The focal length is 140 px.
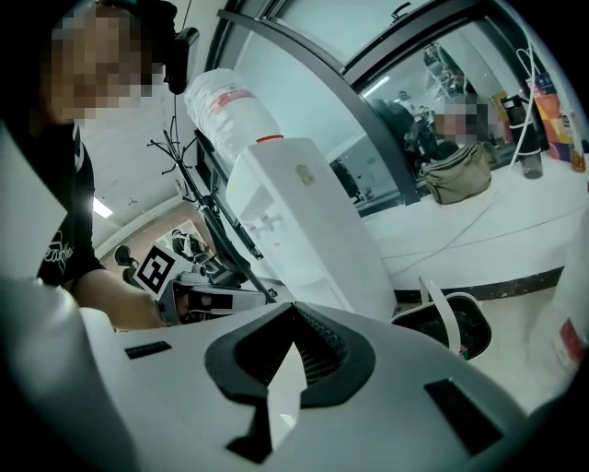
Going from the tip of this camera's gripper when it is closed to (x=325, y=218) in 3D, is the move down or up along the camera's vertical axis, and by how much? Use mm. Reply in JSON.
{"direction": "up", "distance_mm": 97}

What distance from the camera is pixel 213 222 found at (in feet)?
2.562

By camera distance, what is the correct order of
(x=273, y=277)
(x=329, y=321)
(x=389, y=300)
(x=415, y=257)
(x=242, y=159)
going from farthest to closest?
(x=273, y=277), (x=389, y=300), (x=415, y=257), (x=242, y=159), (x=329, y=321)

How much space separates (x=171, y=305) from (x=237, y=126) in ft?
1.624

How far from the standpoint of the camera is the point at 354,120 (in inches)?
22.07

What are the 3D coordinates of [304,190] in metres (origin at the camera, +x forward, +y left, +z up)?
(0.349, -0.029, 0.114)

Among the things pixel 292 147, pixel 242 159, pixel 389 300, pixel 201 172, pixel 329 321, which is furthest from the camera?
pixel 201 172

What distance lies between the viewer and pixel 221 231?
2.618 ft

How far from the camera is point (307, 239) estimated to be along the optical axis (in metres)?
0.320

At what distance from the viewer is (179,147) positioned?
5.729ft

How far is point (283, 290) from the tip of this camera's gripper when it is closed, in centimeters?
145.3

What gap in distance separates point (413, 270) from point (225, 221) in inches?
112.38

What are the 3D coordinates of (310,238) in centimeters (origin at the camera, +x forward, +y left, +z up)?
(32.4, -4.1, -1.0)

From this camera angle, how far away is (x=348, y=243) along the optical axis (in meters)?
0.401

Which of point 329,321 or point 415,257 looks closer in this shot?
point 329,321

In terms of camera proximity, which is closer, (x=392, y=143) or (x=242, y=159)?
(x=242, y=159)

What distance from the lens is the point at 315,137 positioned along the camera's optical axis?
2.508ft

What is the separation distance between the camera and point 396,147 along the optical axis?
45.7 cm

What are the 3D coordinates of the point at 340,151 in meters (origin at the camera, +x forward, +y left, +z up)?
(0.726, -0.277, 0.487)

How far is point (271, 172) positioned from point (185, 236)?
2.649 m

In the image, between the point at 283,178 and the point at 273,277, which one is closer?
the point at 283,178

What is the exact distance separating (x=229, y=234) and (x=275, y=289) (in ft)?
5.181

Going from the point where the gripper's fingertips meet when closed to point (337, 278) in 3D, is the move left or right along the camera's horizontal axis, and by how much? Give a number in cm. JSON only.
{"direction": "right", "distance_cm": 12.2}

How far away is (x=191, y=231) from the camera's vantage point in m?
2.917

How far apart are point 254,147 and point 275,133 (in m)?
0.186

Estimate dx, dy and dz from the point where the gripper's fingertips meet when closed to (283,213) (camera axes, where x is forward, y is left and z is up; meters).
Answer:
(0.213, 0.014, 0.101)

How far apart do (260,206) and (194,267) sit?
0.251 meters
